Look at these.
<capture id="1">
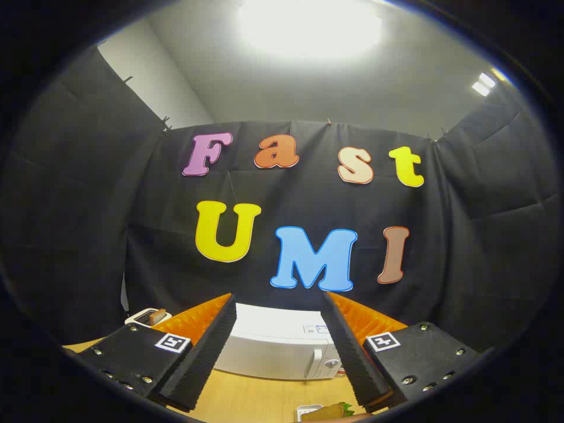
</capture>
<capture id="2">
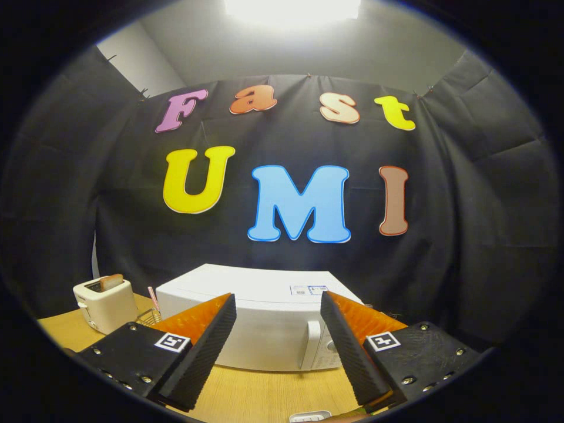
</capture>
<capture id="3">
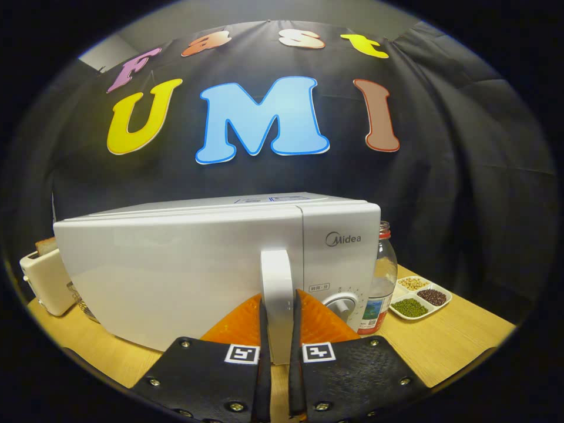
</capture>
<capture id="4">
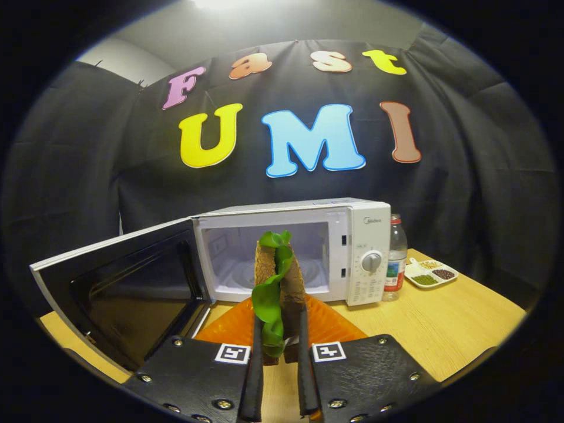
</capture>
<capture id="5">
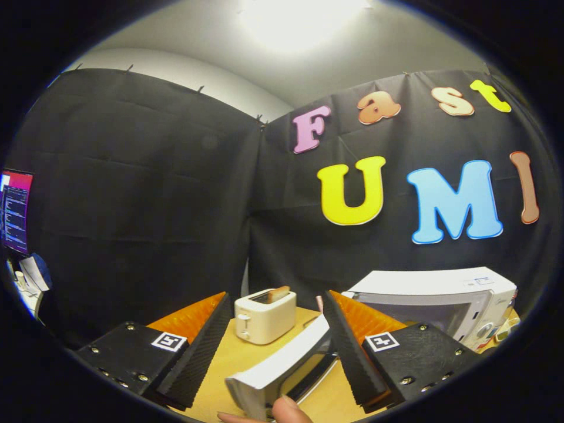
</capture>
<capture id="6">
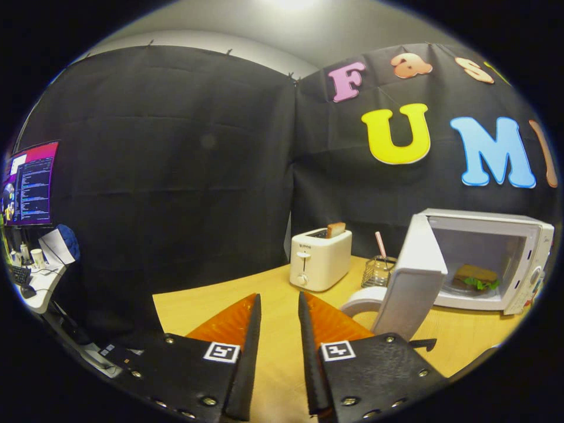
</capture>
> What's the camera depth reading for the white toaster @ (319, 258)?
18 inches or so.
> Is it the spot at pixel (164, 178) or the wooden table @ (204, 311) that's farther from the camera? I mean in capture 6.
The spot at pixel (164, 178) is more distant.
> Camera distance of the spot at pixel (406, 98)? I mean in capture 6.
21 inches from the camera.
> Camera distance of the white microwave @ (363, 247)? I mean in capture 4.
It's 12 inches away.
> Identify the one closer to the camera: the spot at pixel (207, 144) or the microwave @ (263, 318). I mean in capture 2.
The microwave @ (263, 318) is closer.
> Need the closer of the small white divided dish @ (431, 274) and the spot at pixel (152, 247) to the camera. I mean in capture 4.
The spot at pixel (152, 247), by the look of it.
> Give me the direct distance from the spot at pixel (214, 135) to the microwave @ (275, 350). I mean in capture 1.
My estimate is 47 inches.
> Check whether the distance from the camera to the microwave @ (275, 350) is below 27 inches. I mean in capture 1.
Yes.
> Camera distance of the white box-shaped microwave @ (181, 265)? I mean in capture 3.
Around 5 inches.
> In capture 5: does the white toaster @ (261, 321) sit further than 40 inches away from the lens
No.
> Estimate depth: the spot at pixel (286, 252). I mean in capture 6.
40 inches from the camera.
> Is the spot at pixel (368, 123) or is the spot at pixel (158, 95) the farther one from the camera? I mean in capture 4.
the spot at pixel (158, 95)
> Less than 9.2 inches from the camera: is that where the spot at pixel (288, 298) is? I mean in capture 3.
Yes.
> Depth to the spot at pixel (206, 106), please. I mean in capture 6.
The spot at pixel (206, 106) sits about 29 inches away.
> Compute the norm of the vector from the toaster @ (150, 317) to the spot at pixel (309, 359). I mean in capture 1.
About 21 inches, straight-line.
